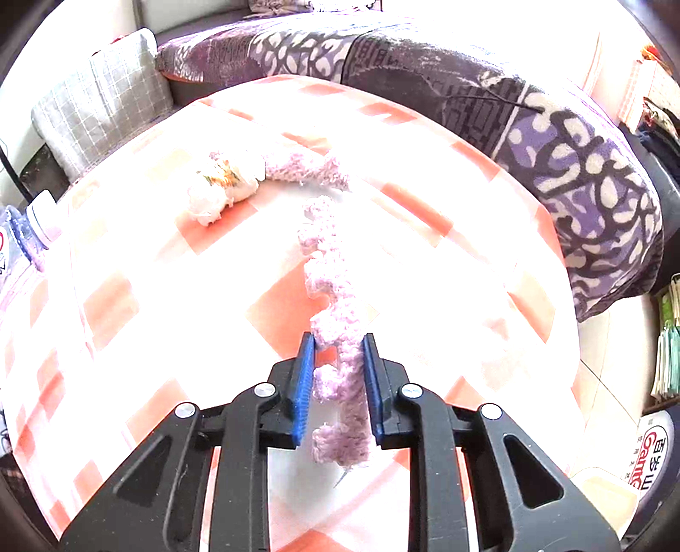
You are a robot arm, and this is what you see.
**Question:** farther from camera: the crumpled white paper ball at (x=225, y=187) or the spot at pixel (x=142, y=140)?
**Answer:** The spot at pixel (x=142, y=140).

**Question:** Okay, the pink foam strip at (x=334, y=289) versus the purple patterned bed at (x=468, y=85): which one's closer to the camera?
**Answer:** The pink foam strip.

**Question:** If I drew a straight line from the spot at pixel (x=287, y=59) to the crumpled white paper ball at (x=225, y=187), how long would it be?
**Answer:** 40.2cm.

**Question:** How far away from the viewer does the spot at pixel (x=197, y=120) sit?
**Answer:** 24.9cm.

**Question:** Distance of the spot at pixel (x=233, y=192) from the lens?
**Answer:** 16.9cm.

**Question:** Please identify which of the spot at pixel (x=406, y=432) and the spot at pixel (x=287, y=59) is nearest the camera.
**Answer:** The spot at pixel (x=406, y=432).

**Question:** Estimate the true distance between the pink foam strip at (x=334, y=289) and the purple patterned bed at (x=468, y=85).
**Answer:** 31.2cm.

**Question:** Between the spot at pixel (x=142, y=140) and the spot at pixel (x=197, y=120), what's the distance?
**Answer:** 9.8cm.

